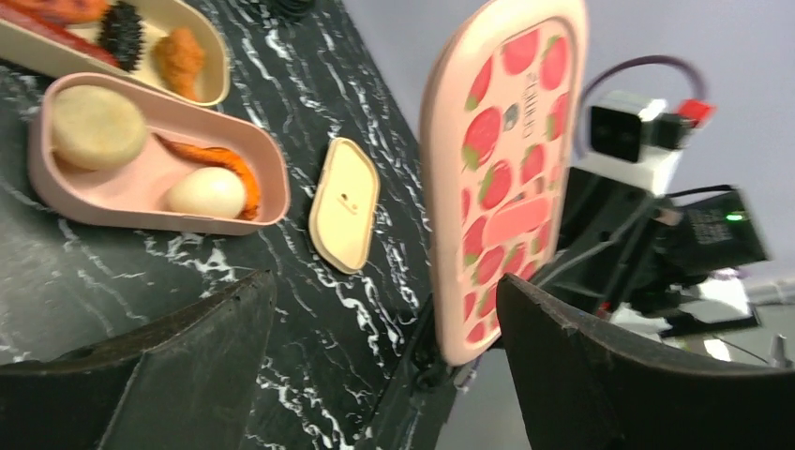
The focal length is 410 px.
To centre the pink tray near (142, 185) in the frame, would a left or right pan of the camera help?
Answer:
Left
Compared with panning right, does panning the camera left carry less or more chance of the pink tray near (142, 185) blocking the middle of the view?
Answer:
More
